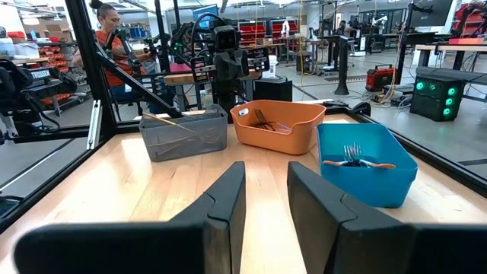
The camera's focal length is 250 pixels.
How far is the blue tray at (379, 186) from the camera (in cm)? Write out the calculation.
Physical size ≈ 12.8 cm
Edge pixels: (320, 165), (417, 165)
Size in the image = 417 − 320 = 97 px
Depth = focal length × physical size ÷ size in the image = 250 × 12.8 ÷ 97 = 33.0 cm
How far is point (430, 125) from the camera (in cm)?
288.0
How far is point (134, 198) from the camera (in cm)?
42.0
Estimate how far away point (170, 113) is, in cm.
73.8
